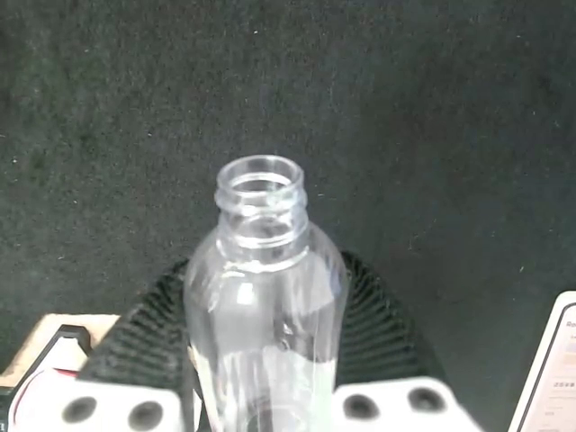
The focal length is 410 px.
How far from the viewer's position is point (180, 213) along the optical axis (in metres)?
0.22

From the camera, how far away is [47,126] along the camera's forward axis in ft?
0.67

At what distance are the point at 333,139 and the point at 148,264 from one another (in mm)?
123

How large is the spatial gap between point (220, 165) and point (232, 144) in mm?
13

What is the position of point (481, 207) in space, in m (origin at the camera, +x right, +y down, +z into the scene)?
(0.109, -0.003, 0.226)

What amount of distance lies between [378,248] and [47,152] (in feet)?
0.60

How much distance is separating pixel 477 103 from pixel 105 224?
20.4 centimetres

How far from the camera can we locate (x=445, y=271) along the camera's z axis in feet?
0.79

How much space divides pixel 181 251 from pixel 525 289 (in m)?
0.20

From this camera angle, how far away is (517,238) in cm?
23.3

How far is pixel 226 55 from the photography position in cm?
19.6

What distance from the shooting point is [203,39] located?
0.634 feet

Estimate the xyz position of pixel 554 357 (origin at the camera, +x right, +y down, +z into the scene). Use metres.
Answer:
(0.173, 0.093, 0.259)

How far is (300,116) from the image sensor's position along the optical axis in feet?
0.68

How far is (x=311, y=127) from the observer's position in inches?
8.21

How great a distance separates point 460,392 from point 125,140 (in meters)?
0.26

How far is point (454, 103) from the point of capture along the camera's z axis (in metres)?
0.21

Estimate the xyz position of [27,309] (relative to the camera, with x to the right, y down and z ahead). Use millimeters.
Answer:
(-148, 56, 237)
